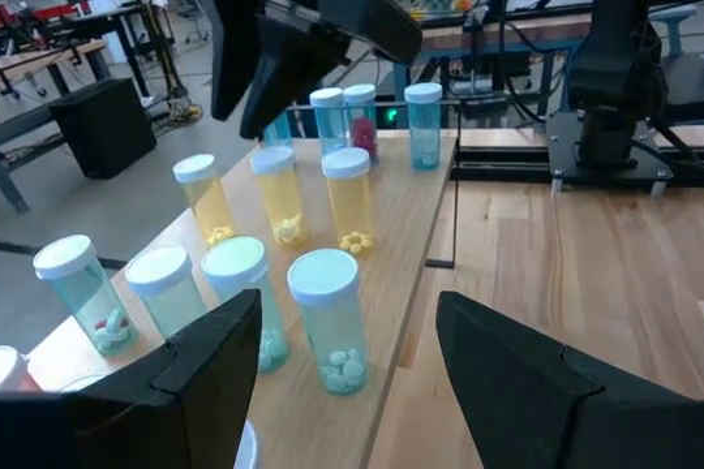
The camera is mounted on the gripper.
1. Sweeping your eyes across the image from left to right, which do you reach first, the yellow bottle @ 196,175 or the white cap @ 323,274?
the yellow bottle
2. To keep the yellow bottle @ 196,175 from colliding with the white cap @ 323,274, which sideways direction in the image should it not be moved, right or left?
right
